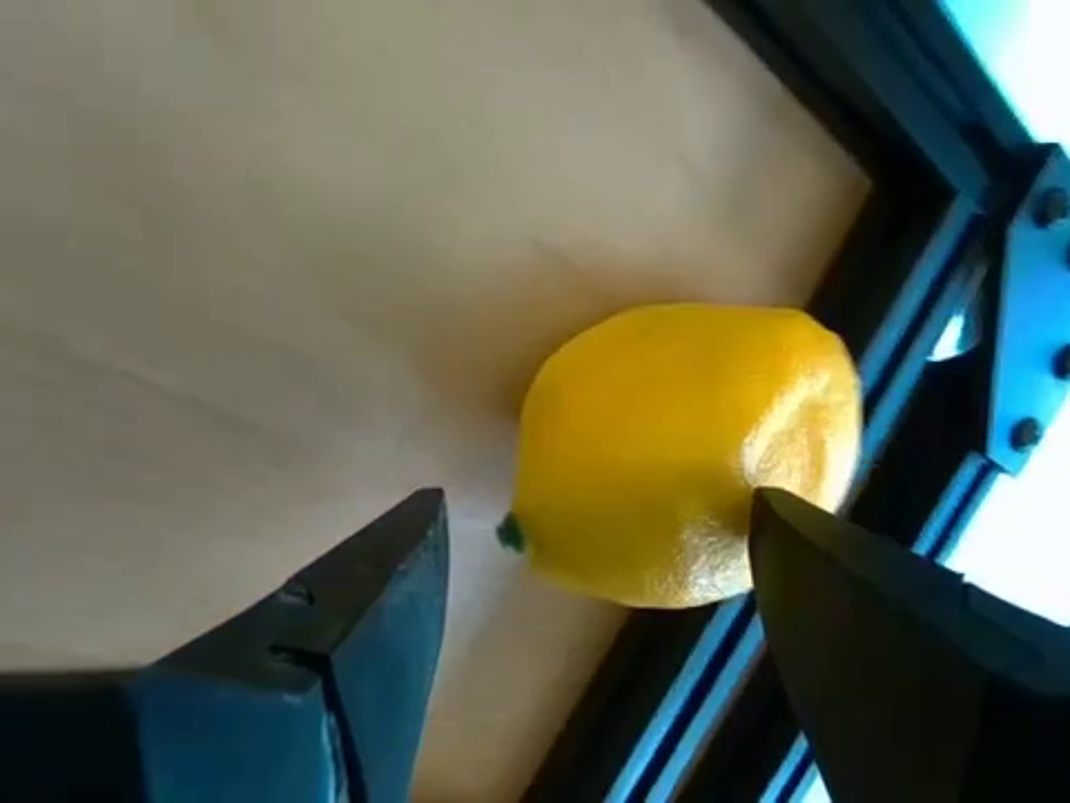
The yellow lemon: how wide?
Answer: To grasp the yellow lemon, the gripper must open about 5.8 centimetres.
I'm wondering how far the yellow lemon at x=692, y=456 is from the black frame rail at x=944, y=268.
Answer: The distance separating the black frame rail and the yellow lemon is roughly 8.7 centimetres.
